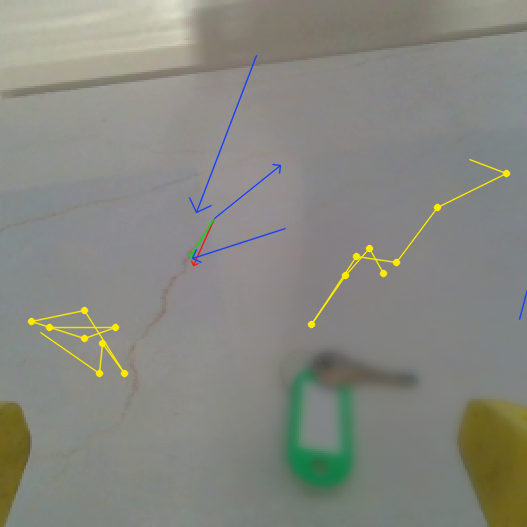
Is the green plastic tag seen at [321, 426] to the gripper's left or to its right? Right
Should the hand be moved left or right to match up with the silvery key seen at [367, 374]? Right
